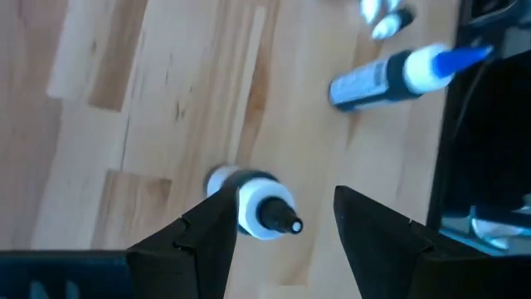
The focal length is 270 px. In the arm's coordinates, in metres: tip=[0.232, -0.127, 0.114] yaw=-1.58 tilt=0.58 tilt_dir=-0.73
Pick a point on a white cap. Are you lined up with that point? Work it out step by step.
White cap: at (250, 212)
Where the gripper would land: (273, 195)
Error right in the image ≈ -0.011 m
Error up in the image ≈ -0.008 m
Image right, in the arm's axes = (cos(yaw), sin(yaw)) = (cos(-1.58), sin(-1.58)) = (-0.009, -1.000)
Image up, in the arm's axes = (-sin(yaw), cos(yaw)) = (1.000, -0.009)
Move = error right · image right + error up · image up = -0.011 · (-0.009, -1.000) + (-0.008) · (1.000, -0.009) = (-0.008, 0.011) m
Target = tip + move = (0.232, -0.127) + (-0.008, 0.011) = (0.224, -0.116) m
Length of the move = √((-0.008)² + 0.011²) = 0.014 m
Lined up (within 0.02 m)? 0.014 < 0.02, so yes
